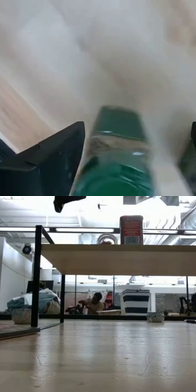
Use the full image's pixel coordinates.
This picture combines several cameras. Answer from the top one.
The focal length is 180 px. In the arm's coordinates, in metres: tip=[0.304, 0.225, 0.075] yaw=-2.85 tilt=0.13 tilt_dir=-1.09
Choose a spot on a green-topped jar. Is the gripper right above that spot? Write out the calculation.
Green-topped jar: at (118, 155)
Where the gripper would land: (134, 98)
Gap right in the image ≈ -0.013 m
Gap up in the image ≈ -0.011 m
Image right, in the arm's axes = (cos(yaw), sin(yaw)) = (cos(-2.85), sin(-2.85)) = (-0.958, -0.287)
Image up, in the arm's axes = (-sin(yaw), cos(yaw)) = (0.287, -0.958)
Move = gap right * image right + gap up * image up = -0.013 * (-0.958, -0.287) + (-0.011) * (0.287, -0.958) = (0.009, 0.014) m
Goal = tip + move = (0.304, 0.225) + (0.009, 0.014) = (0.313, 0.239) m
Distance to move = sqrt(0.009^2 + 0.014^2) = 0.017 m
Lined up (within 0.02 m)? 0.017 < 0.02, so yes
